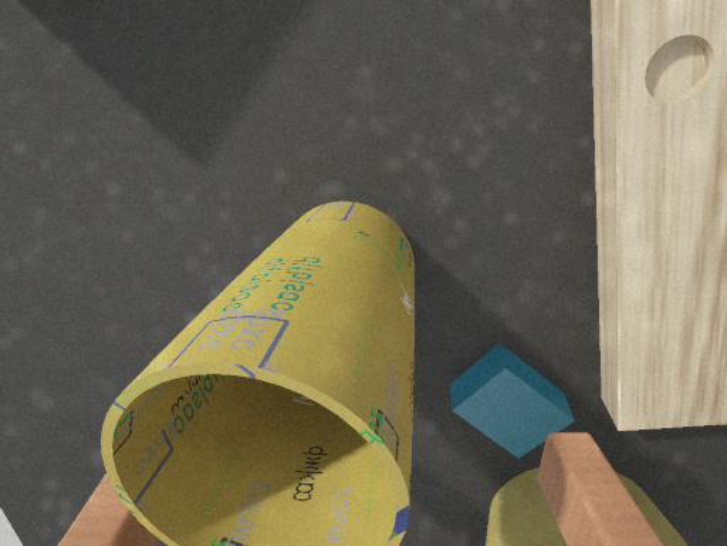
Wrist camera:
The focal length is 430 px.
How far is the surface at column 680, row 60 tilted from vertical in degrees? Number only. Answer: 90
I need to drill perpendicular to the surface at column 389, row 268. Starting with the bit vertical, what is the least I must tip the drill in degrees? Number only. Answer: 88
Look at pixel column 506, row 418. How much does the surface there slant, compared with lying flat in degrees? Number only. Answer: 0
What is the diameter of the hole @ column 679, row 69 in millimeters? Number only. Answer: 13
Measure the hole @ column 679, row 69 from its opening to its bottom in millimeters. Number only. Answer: 4
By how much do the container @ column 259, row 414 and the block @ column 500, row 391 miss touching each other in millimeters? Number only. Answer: 33
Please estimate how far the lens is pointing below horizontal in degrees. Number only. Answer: 63
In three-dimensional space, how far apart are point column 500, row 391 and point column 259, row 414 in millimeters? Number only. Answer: 73
